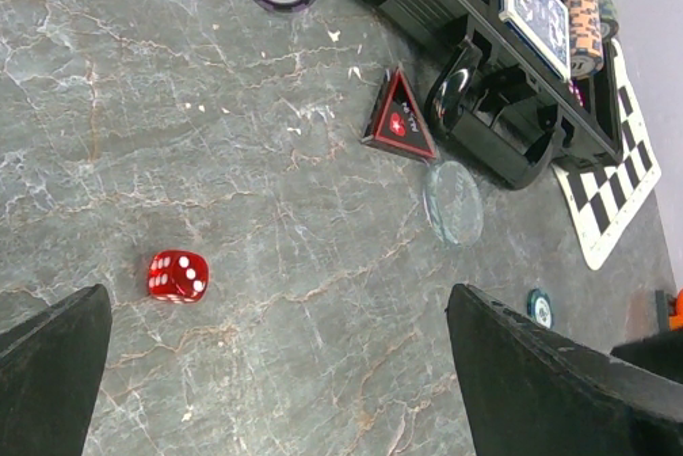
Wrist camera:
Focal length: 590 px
### How far must I push the gripper forward so the fingertips line up with the red die? Report lengths in cm.
4.7

### Is the black case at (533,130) located on the left relative to the gripper in this image?
no

### gripper has to go right for the red die?
no

### The black case: how far in front of the fingers, along the direction the hand points? Report lengths in cm.
25.8

